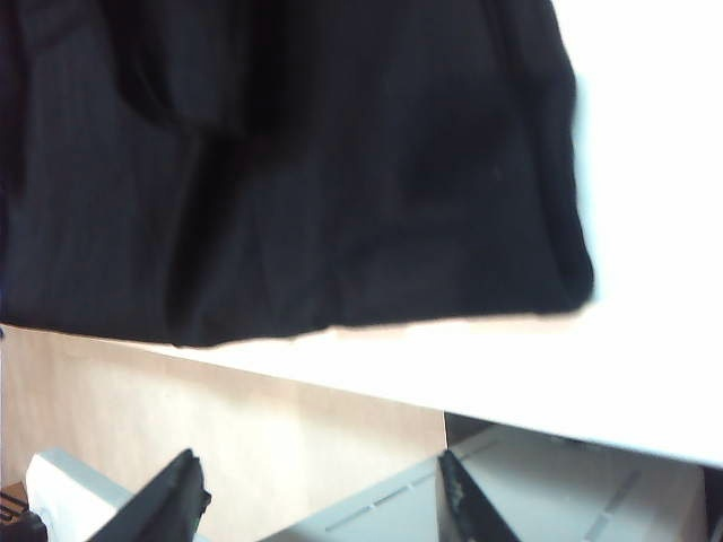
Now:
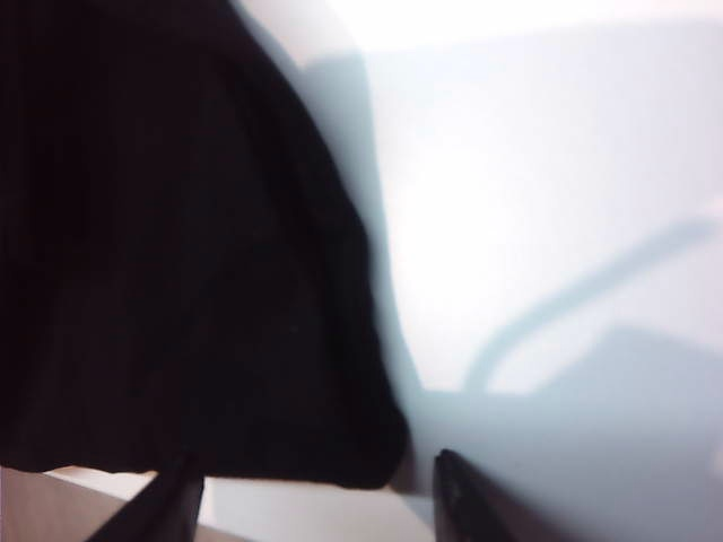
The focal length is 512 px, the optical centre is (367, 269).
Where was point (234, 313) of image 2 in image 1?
[429, 173]
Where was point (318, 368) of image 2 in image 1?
[515, 215]
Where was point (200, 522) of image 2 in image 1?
[356, 387]
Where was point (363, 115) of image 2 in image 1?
out of view
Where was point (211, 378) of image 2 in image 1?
[398, 237]
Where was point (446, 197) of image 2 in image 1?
[673, 42]
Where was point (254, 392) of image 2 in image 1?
[443, 244]
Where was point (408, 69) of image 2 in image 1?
out of view
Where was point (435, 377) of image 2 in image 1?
[635, 225]
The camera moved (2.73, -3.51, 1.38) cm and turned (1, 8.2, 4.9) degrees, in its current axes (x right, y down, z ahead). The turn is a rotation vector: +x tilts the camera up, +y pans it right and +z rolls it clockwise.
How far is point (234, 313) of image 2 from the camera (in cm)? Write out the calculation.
Same point in image 1: (429, 173)
Lens distortion: small
With the camera's turn undone = (429, 173) rotated by (-1, -8.2, -4.9) degrees = (347, 181)
Shift in y = 181 - 313 = -132 px
Pixels from centre = 181 - 269 = -88 px
Depth = (focal length · move down - pixels from centre · move ahead) / shift = (512 · (-3.51) - (-88) · 1.38) / (-132) = (-1797.12 - (-121.44)) / (-132) = -1675.68 / (-132) = 12.7 cm
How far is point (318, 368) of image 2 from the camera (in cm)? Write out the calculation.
Same point in image 1: (515, 215)
Lens distortion: small
With the camera's turn undone = (515, 215) rotated by (-1, -8.2, -4.9) degrees = (434, 217)
Shift in y = 217 - 368 = -151 px
Pixels from centre = 217 - 269 = -52 px
Depth = (focal length · move down - pixels from centre · move ahead) / shift = (512 · (-3.51) - (-52) · 1.38) / (-151) = (-1797.12 - (-71.76)) / (-151) = -1725.36 / (-151) = 11.4 cm
